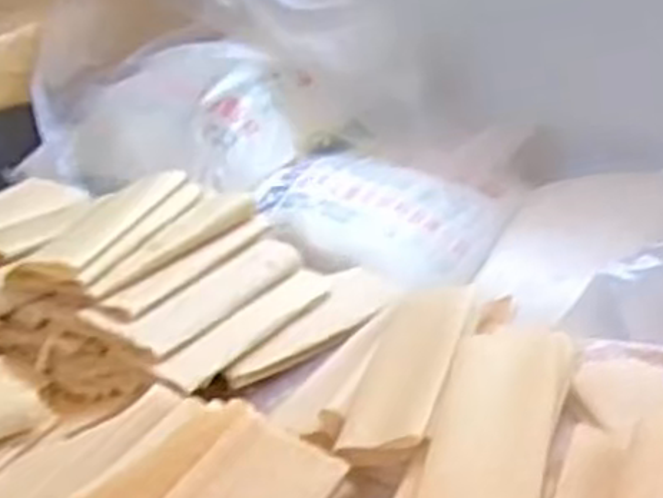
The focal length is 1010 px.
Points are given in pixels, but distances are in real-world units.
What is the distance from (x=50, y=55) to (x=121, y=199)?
84.5 cm

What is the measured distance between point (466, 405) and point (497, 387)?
3.6cm

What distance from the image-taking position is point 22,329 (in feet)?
3.854

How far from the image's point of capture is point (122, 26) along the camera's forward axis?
2.155 m

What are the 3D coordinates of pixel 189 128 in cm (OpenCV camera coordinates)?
(-23.2, -19.9, 183.0)

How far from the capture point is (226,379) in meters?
1.116

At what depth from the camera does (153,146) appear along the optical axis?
183.5cm

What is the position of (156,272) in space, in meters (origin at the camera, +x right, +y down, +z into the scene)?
(-0.191, 0.030, 1.187)

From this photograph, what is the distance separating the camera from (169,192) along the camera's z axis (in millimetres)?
1299

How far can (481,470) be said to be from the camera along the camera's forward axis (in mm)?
866

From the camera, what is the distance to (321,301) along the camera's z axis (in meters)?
1.236

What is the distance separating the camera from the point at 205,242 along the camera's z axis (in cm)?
124.8

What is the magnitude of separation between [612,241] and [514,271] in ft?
0.583

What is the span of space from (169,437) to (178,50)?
1072mm

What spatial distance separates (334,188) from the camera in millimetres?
1743

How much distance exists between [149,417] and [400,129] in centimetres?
101.6

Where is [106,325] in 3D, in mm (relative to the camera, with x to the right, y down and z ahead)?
(-232, 84, 1120)
